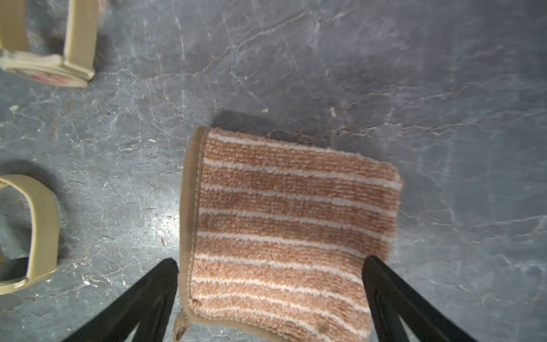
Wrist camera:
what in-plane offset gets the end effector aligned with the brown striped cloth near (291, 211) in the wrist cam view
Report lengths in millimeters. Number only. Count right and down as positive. +11, -20
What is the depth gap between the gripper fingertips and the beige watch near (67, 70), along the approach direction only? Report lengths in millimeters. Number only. 50
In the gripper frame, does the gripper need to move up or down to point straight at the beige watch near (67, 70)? up
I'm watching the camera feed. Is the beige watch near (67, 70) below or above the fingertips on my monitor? above
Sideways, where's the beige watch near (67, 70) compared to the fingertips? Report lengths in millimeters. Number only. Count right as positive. -110
